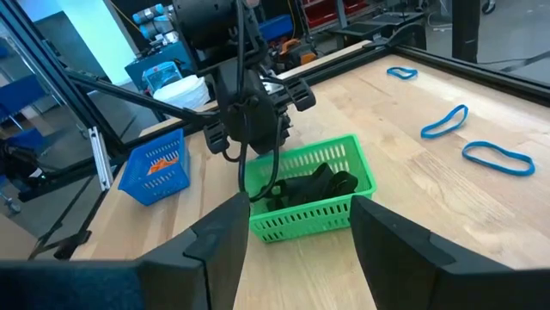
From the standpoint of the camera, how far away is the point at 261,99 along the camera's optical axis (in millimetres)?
292

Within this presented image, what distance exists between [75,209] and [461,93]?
2712mm

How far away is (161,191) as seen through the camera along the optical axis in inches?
19.01

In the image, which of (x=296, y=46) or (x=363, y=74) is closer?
(x=363, y=74)

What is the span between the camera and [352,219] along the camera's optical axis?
0.103 meters

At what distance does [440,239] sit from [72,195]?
10.106ft

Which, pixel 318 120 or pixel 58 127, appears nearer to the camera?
pixel 318 120

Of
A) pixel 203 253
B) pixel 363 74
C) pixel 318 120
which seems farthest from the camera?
pixel 363 74

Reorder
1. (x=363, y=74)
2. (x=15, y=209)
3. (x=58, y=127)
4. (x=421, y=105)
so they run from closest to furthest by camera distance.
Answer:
(x=421, y=105)
(x=363, y=74)
(x=15, y=209)
(x=58, y=127)

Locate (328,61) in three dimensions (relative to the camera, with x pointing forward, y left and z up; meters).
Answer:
(0.729, -0.136, 0.250)

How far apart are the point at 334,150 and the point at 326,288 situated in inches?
6.44

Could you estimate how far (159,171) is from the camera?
0.461 metres

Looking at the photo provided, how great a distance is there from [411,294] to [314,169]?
11.94 inches

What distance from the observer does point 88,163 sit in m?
0.713

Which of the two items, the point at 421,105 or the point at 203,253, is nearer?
the point at 203,253

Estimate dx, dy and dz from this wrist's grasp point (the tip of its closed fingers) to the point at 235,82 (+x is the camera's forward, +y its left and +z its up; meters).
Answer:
(0.180, 0.053, 0.096)

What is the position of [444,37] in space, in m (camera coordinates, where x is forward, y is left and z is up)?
(2.853, -1.736, 1.234)

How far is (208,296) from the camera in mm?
60

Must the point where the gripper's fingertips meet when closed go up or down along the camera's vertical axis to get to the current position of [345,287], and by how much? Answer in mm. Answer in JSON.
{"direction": "down", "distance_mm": 103}

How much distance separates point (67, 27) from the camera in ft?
12.141

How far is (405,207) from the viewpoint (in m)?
0.308

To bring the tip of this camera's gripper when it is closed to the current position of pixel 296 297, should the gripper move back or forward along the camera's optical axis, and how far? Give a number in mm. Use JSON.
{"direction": "forward", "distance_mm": 158}

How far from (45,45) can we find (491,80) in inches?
32.75

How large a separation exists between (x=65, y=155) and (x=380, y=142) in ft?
11.995

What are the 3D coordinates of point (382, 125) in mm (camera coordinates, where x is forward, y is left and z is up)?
(452, -172, 52)

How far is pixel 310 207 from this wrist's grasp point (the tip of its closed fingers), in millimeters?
177

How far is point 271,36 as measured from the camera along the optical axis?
3.543 metres
